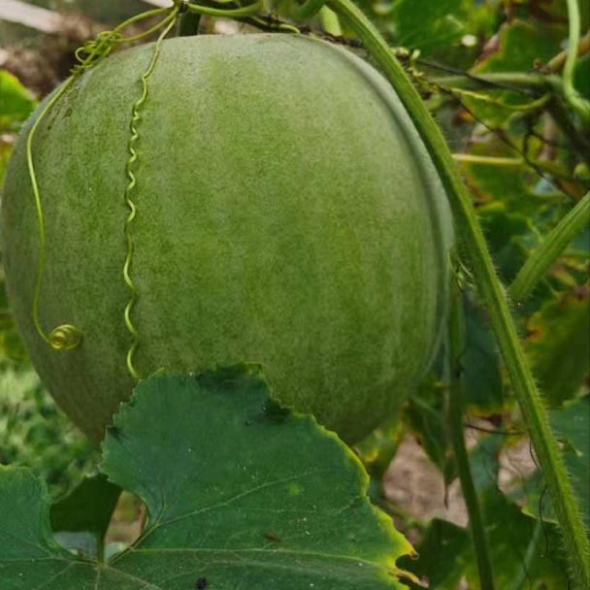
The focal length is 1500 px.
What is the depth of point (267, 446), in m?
0.679
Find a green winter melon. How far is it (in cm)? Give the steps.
Pixel: (234, 228)
Edges: (5, 201), (447, 255)
Apparent span = √((447 - 5)² + (255 - 201)²) = 445 px
Physical span ≈ 22.8 cm
Depth = focal length · physical span / apparent span = 1500 · 22.8 / 445 = 76.9 cm
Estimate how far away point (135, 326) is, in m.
0.757
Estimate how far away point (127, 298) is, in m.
0.757
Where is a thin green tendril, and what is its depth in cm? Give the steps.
Pixel: (129, 196)
Edges: (132, 376), (176, 10)
Apparent span = √((176 - 132)² + (376 - 10)²) = 369 px
Physical span ≈ 18.6 cm
Depth = focal length · physical span / apparent span = 1500 · 18.6 / 369 = 75.6 cm
